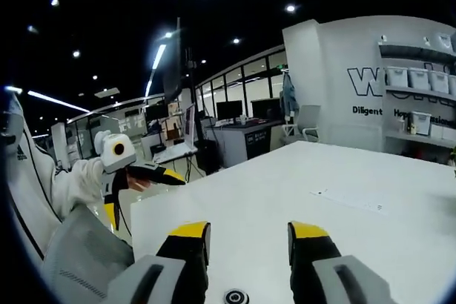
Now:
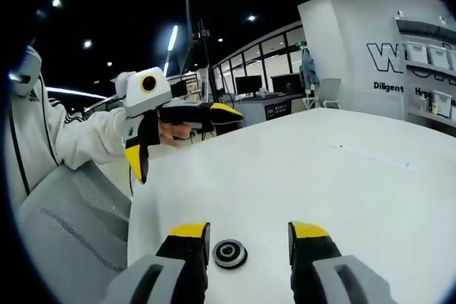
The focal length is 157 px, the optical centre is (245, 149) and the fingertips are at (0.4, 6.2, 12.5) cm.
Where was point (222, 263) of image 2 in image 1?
out of view
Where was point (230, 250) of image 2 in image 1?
[236, 297]
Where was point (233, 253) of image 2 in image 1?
[239, 299]
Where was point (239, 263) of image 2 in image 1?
out of view
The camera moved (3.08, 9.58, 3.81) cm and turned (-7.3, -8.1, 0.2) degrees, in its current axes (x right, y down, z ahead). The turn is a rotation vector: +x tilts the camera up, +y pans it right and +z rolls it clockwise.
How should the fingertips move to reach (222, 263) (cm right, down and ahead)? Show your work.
Match in image 1: out of view, so can't triangulate
Depth ≈ 15.0 cm
Right of the camera ≈ -2.8 cm
Down from the camera ≈ 13.6 cm
From the fingertips = (right, down, depth) − fingertips = (-2.8, 13.6, 15.0) − (0.4, 6.2, 12.5) = (-3.2, 7.4, 2.5) cm
Is that point where the fingertips would close? no
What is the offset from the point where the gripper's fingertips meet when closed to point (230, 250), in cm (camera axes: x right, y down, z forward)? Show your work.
Match in image 1: (236, 297)
Lens distortion: significant, but it mostly cancels in the depth
Without the rotation = (236, 297) rotated by (7.3, 8.1, -0.2) degrees = (258, 263)
Disparity in x = 258 − 230 = 28 px
Pixels from centre = 258 − 245 = 13 px
Depth = (focal length × move right − pixels from centre × move ahead) ÷ disparity = (157 × 3.08 − 13 × 3.81) ÷ 28 = (483.56 − 49.53) ÷ 28 = 434.03 ÷ 28 = 15.5 cm
Right of the camera ≈ -1.8 cm
Down from the camera ≈ 11.9 cm
From the fingertips = (right, down, depth) − fingertips = (-1.8, 11.9, 15.5) − (0.4, 6.2, 12.5) = (-2.2, 5.7, 3.0) cm
Is that point where the fingertips would close? no
